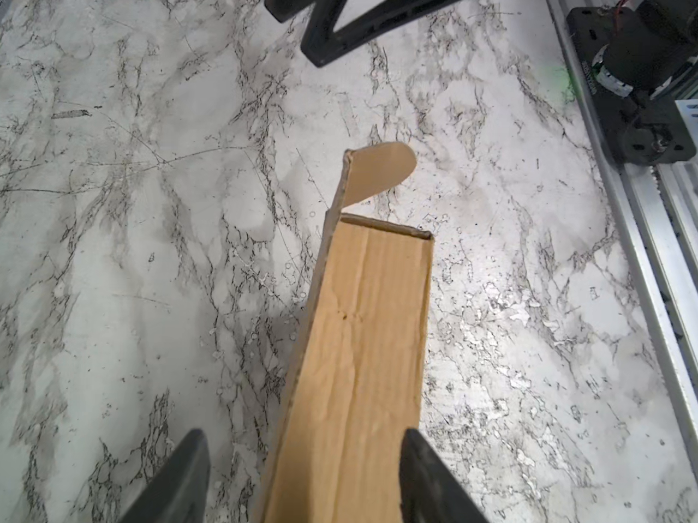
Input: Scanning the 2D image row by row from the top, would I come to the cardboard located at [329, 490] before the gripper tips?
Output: no
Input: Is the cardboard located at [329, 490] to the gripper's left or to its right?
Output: right
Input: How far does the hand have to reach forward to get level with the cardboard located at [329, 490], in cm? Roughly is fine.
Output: 1
